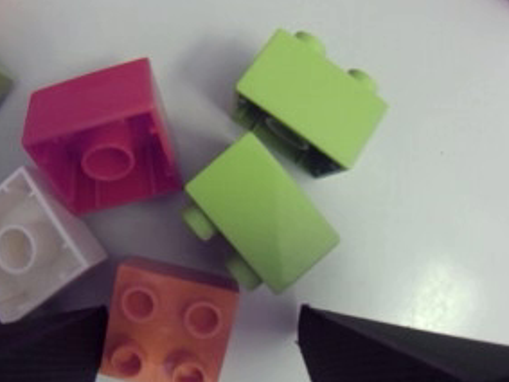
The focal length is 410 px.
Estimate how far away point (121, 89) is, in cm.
8.7
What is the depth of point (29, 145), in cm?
8.5
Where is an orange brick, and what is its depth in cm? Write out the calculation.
Location: (171, 325)
Edge pixels: (108, 313), (228, 343)
Apparent span = sqrt((228 - 108)**2 + (343 - 313)**2) = 124 px
Real span ~ 3.2 cm
Depth = focal length * real span / apparent span = 410 * 3.2 / 124 = 10.6 cm
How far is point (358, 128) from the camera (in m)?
0.086
